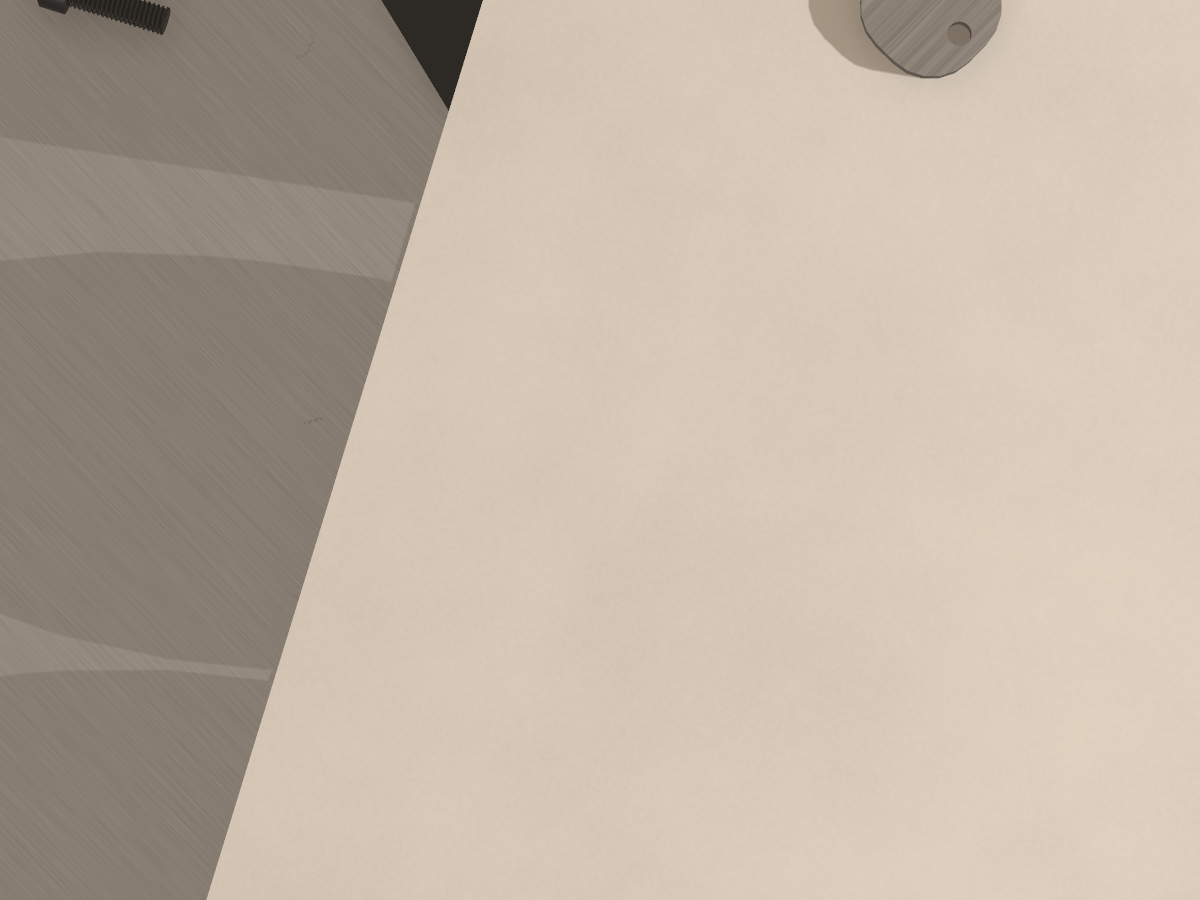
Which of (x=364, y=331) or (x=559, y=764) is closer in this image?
(x=559, y=764)

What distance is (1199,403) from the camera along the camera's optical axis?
773 millimetres

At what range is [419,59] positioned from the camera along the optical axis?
0.945m

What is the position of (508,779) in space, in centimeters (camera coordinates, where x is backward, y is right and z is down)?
(-76.9, -1.5, 5.4)

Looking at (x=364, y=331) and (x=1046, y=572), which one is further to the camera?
(x=364, y=331)

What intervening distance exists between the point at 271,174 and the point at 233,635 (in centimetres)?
9.2

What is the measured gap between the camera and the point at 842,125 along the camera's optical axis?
0.776 metres

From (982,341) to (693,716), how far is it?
0.254 feet

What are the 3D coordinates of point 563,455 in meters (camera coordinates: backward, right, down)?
(-0.772, -0.006, 0.001)

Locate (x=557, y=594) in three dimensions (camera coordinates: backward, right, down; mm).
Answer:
(-771, -7, 24)

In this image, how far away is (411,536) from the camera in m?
0.771

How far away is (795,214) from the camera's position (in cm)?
77.5

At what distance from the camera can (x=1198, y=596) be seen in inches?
30.35

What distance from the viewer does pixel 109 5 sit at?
0.941 m

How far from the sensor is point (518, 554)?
2.530 ft

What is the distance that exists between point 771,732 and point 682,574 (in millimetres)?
29

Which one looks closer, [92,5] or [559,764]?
[559,764]

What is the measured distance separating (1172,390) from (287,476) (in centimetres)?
23.0

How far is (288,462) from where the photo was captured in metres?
0.942

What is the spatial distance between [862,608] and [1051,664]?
0.032 metres

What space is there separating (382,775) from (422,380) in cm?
6.5
